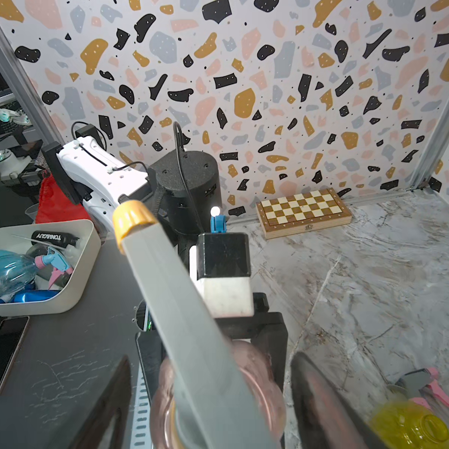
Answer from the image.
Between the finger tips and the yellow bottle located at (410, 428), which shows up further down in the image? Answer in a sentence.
In the image, the yellow bottle located at (410, 428) appears further down.
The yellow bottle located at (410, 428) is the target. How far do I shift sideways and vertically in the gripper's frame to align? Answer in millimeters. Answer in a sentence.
The in-plane displacement from the gripper axis to the yellow bottle located at (410, 428) amounts to 258 millimeters to the right and 282 millimeters down.
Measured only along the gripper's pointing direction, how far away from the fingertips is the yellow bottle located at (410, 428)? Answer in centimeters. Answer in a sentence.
Projected onto the approach axis, the distance from the fingertips to the yellow bottle located at (410, 428) comes to 12 centimeters.
